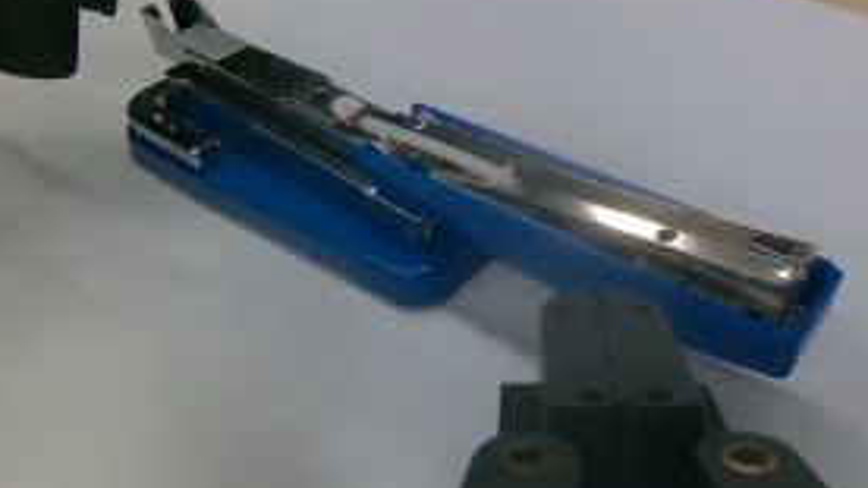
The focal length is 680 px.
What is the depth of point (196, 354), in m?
0.164
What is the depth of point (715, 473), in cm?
6.7
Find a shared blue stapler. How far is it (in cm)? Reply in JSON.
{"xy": [407, 196], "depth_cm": 16.7}
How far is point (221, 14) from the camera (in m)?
0.294
